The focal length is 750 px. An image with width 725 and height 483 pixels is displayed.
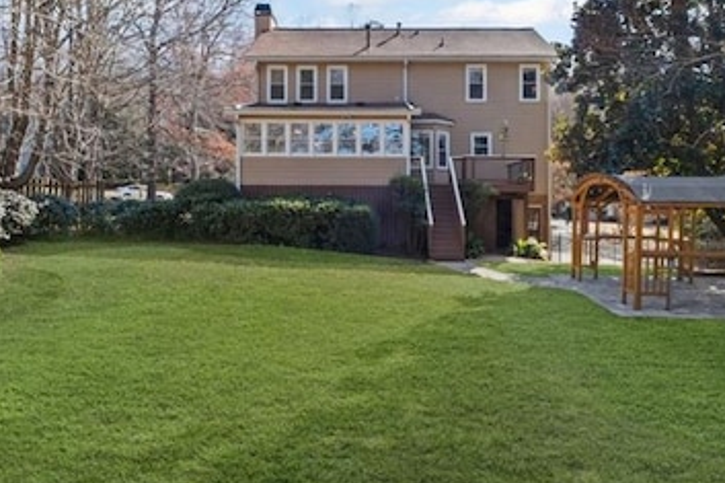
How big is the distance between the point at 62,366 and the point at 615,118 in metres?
13.5

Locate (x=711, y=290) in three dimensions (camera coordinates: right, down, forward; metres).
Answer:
(6.46, 0.90, 13.74)

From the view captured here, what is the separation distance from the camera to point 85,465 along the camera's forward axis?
514 centimetres

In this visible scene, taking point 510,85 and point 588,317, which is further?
point 510,85

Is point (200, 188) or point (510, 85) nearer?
point (200, 188)

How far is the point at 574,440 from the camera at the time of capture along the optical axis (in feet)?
18.2

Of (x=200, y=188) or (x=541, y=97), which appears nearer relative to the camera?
(x=200, y=188)

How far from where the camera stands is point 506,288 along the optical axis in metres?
12.8

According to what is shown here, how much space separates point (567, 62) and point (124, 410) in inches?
555

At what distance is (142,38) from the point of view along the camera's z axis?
23042 millimetres

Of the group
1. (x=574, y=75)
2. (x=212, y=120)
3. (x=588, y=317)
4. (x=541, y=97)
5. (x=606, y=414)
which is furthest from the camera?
(x=212, y=120)

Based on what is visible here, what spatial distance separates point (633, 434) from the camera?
18.7ft

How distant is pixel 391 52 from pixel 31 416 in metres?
20.3

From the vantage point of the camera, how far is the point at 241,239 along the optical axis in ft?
61.5

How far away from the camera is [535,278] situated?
606 inches

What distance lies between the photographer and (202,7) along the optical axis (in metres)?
26.0

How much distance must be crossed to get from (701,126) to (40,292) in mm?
13169

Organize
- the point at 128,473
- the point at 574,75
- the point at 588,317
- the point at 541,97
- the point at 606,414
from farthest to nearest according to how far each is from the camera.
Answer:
the point at 541,97
the point at 574,75
the point at 588,317
the point at 606,414
the point at 128,473

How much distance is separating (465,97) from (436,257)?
284 inches

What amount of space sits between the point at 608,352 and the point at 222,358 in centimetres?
409

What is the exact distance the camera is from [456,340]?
27.4ft

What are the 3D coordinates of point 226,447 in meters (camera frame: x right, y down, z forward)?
(-0.95, 1.44, 5.38)

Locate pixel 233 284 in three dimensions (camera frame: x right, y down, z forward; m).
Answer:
(-1.88, 0.62, 11.08)
